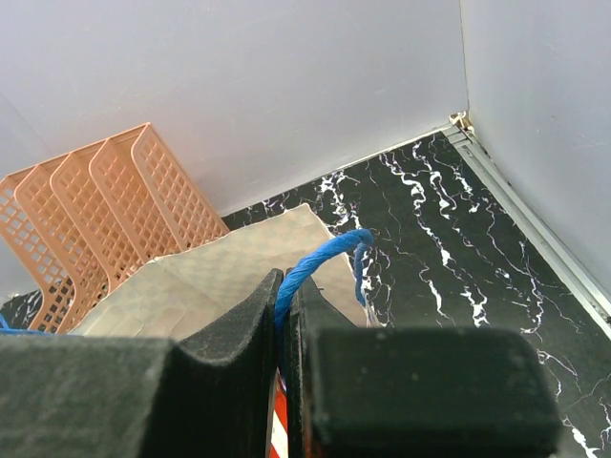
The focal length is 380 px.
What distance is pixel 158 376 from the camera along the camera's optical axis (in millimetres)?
37

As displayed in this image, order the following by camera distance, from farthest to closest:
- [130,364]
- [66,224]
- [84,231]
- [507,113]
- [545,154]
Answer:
[66,224], [84,231], [507,113], [545,154], [130,364]

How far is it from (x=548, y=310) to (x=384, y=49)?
0.49 meters

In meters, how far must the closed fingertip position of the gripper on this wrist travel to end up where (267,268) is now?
0.18

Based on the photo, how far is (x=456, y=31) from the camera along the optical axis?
2.132ft

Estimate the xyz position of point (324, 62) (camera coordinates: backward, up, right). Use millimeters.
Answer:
(-665, 303, 32)

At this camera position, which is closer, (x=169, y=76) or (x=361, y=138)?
(x=169, y=76)

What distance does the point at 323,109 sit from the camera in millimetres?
720

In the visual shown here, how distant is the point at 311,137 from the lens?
75.4 cm

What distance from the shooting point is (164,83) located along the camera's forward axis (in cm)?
65.7

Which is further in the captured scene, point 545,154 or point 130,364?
point 545,154

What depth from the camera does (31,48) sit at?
23.61 inches

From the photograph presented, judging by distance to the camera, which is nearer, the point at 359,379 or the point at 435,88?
the point at 359,379

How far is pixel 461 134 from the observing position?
728 mm

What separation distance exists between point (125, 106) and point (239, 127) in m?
0.20

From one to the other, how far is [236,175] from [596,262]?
621mm

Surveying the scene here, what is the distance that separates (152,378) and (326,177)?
75.4 centimetres

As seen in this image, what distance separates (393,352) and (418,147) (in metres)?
0.75

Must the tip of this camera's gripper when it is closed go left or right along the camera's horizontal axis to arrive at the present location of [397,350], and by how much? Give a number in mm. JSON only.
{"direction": "right", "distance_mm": 16}

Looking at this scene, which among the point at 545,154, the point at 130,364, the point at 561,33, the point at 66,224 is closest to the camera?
the point at 130,364

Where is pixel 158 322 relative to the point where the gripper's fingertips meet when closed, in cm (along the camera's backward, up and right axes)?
(-20.0, -6.8, -13.1)

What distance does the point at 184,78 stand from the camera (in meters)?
0.66

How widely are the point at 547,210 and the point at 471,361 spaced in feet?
1.96

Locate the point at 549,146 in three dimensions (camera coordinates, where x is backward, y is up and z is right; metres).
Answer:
(-0.475, 0.110, 0.311)

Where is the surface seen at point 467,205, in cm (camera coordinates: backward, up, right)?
(-59.1, 4.3, 25.4)

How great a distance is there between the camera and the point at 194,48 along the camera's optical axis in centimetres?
62.6

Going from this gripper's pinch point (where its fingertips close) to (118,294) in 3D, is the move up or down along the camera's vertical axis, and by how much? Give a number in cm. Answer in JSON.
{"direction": "down", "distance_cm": 3.8}
